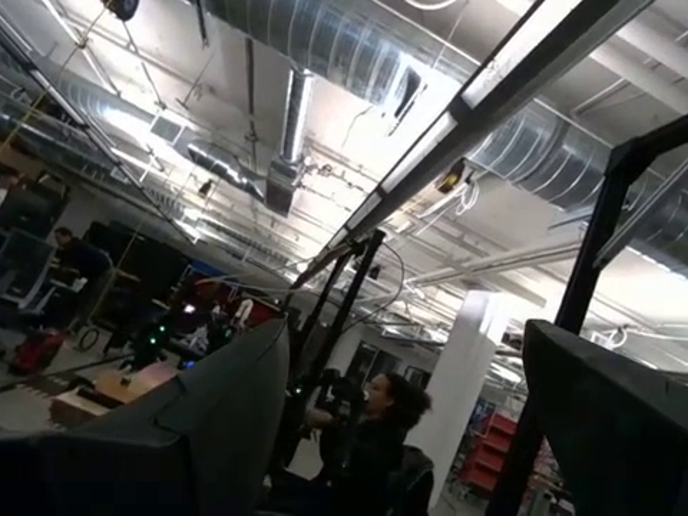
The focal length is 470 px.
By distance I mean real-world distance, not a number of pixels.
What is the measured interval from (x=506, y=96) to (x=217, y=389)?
1650 millimetres

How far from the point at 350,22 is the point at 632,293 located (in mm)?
3344

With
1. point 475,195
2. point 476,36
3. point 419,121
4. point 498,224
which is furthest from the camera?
point 498,224

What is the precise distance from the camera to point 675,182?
26.43 inches

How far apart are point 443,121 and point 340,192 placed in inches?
116.07

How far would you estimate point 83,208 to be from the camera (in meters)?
5.752

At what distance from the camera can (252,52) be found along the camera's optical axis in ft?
11.447

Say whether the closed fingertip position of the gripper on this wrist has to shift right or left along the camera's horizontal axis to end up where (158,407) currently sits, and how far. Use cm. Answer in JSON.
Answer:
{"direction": "left", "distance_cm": 4.1}

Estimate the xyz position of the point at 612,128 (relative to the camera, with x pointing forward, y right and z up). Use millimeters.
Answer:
(2462, 1476, 712)

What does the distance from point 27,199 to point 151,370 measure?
411.6 centimetres

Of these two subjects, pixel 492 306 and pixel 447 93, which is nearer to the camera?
pixel 447 93

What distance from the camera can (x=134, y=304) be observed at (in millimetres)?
5515

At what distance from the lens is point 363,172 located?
4320 mm

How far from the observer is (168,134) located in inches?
203.44

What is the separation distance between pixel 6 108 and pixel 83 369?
322.2 cm

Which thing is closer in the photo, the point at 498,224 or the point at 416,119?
the point at 416,119

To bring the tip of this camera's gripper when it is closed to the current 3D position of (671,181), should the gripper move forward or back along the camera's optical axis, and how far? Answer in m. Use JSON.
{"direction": "forward", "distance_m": 0.567}

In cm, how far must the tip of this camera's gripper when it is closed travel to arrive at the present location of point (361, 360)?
576.8

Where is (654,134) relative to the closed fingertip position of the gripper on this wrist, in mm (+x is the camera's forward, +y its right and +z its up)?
(621, 492, 223)

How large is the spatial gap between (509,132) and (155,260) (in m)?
4.573

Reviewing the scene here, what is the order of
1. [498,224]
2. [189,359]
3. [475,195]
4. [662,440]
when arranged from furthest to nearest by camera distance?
[498,224], [475,195], [189,359], [662,440]

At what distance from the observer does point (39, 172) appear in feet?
18.934

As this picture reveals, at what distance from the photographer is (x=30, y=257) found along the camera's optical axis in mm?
4562

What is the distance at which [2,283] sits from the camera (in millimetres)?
4452

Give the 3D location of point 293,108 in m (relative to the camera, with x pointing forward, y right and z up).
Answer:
(3.498, -0.374, 1.118)

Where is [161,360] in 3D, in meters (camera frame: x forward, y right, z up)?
(2.948, -1.135, -0.640)
